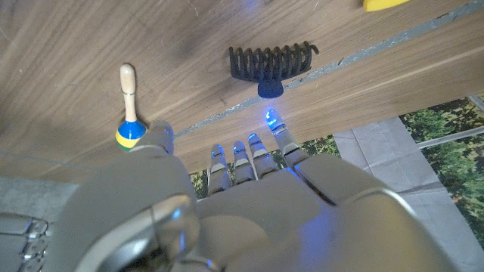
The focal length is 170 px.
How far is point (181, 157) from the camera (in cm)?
52.8
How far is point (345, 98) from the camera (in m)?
0.34
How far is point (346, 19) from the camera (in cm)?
20.2
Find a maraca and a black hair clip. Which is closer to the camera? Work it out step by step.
Maraca: at (128, 113), depth: about 28.1 cm
Black hair clip: at (268, 62), depth: about 21.5 cm
Compare the depths: 21.5 < 28.1
Answer: black hair clip
